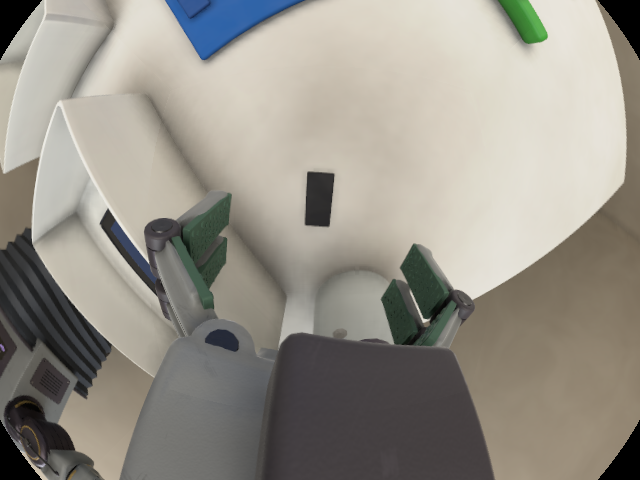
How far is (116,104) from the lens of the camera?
0.104 meters

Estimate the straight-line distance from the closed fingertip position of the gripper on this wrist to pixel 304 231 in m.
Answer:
0.093

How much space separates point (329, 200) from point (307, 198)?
0.068 ft

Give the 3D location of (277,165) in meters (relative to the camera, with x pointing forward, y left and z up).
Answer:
(0.192, 0.039, 0.068)

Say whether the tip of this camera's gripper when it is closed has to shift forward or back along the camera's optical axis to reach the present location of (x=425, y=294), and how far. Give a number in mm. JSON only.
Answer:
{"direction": "back", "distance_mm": 29}

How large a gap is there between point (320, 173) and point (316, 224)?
5.1 cm

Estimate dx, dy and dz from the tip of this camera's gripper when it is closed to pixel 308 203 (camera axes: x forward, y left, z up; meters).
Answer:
(0.071, 0.008, 0.043)

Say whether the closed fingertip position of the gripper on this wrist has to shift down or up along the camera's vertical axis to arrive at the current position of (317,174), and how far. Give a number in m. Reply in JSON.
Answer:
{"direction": "up", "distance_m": 0.067}

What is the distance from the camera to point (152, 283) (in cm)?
26.2

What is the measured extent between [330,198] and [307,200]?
0.071ft

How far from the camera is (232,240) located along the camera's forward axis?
0.211 meters

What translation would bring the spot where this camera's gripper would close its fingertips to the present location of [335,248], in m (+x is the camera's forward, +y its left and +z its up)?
(0.100, -0.019, -0.001)

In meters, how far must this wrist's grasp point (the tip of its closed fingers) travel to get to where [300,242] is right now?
0.099

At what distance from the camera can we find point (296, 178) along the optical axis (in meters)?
0.198

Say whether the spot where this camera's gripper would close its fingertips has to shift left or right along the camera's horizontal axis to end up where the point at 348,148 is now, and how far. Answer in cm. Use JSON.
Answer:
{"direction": "right", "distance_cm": 2.8}

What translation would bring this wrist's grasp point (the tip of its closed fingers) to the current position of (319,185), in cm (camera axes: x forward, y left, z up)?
(6.2, -0.2, 5.8)

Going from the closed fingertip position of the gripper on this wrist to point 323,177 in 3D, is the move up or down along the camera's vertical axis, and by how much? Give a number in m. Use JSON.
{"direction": "up", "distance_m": 0.065}

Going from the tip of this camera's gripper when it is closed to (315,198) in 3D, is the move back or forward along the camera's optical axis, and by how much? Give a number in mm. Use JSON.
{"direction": "forward", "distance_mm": 69}

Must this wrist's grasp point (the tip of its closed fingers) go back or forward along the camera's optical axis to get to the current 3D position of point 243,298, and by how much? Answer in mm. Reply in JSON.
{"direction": "forward", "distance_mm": 54}

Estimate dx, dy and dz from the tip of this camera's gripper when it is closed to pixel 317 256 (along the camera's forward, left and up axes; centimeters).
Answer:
(10.6, 0.0, -1.0)
